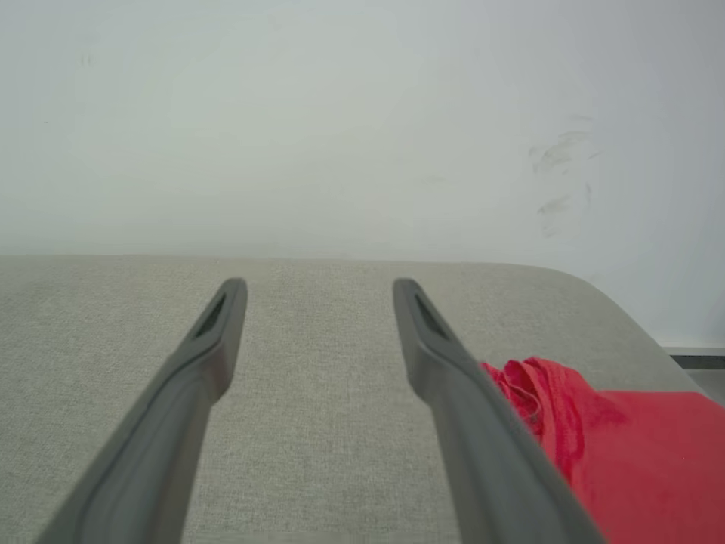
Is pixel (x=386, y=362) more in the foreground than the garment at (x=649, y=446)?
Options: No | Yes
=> No
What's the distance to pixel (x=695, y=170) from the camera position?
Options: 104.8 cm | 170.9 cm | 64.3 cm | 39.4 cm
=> 64.3 cm
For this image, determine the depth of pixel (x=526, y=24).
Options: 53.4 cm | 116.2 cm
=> 53.4 cm
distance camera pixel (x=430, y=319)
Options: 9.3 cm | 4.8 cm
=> 9.3 cm
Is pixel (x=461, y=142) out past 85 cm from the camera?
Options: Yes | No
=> No
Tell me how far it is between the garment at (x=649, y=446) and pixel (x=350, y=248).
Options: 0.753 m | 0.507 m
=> 0.507 m
